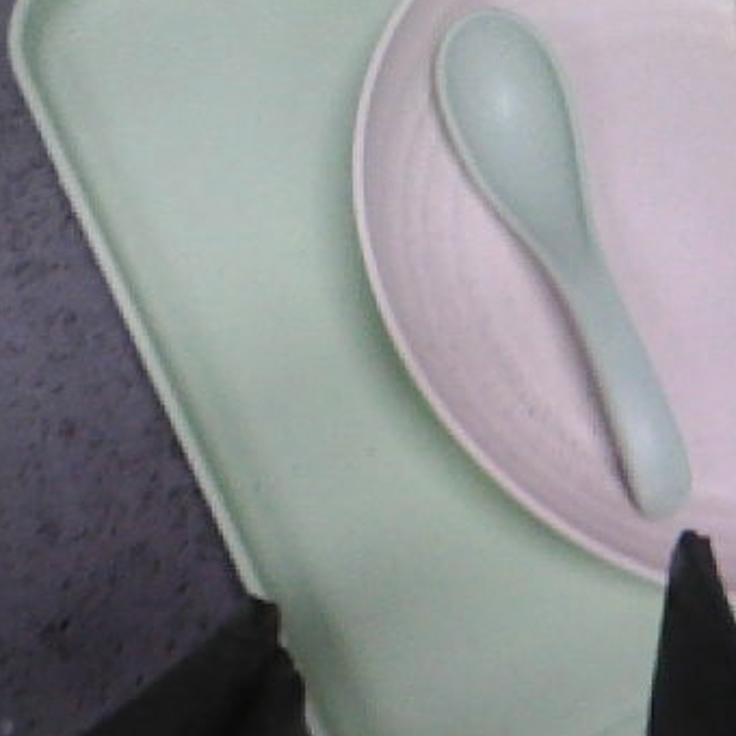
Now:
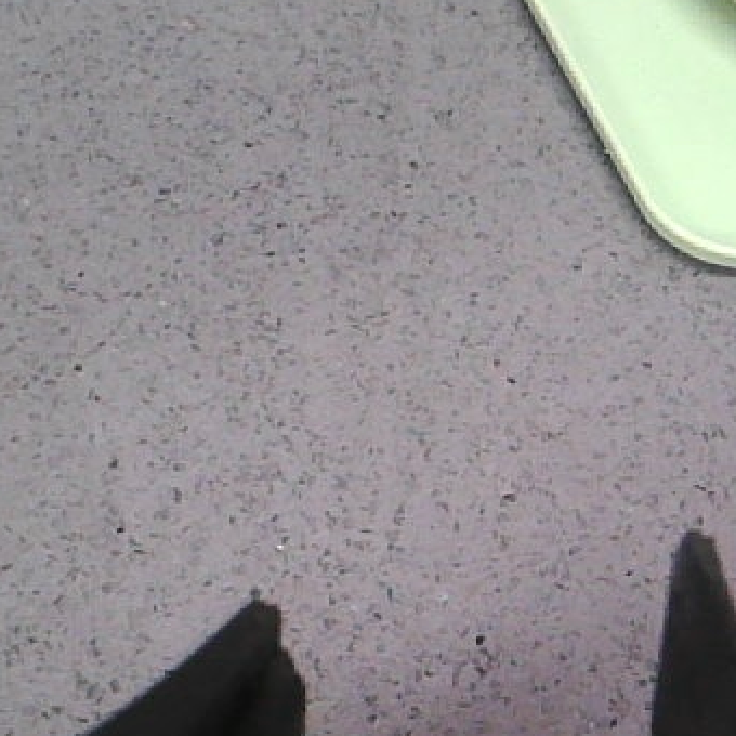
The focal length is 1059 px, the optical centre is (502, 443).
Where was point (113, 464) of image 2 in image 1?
out of view
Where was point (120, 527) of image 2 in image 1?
out of view
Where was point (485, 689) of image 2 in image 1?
out of view
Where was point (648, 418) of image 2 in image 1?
out of view
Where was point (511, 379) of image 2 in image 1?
out of view
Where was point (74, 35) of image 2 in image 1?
out of view
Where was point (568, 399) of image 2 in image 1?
out of view
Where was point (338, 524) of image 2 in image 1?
out of view
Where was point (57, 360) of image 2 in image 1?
out of view
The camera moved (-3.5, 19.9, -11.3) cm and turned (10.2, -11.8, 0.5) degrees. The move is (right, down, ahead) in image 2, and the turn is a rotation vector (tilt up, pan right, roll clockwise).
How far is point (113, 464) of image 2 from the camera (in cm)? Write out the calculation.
Same point in image 1: out of view, so can't triangulate
Depth by eye ≈ 29.3 cm
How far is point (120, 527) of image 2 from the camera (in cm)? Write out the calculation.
Same point in image 1: out of view, so can't triangulate
Depth by eye ≈ 28.6 cm
